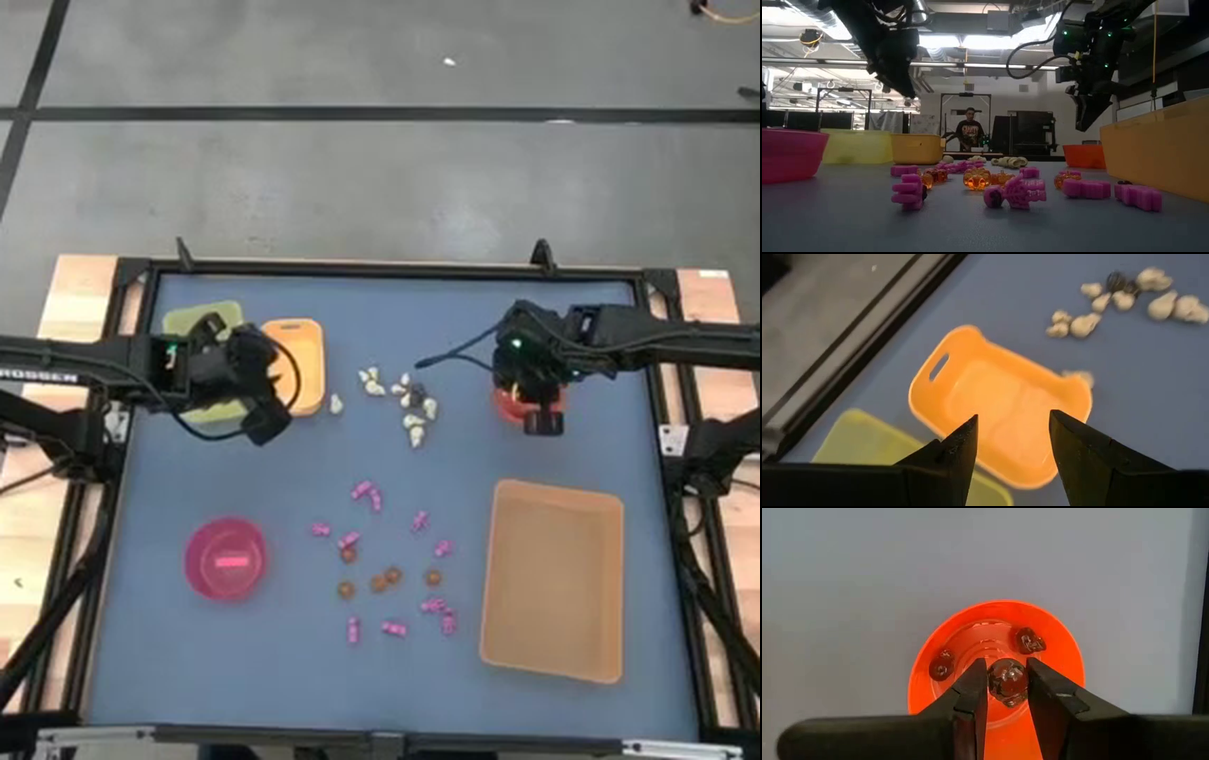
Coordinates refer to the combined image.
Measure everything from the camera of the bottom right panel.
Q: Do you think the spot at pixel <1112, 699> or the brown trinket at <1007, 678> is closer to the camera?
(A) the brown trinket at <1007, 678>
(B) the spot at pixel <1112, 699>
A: A
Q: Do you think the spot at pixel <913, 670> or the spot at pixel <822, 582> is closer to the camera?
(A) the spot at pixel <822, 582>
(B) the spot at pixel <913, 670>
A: B
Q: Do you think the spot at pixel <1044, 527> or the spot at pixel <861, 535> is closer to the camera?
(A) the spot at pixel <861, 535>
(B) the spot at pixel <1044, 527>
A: A
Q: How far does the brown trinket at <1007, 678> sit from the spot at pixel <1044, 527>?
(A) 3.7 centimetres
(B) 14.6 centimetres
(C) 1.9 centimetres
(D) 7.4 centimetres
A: B
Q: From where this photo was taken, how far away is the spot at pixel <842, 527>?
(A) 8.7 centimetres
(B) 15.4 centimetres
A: B
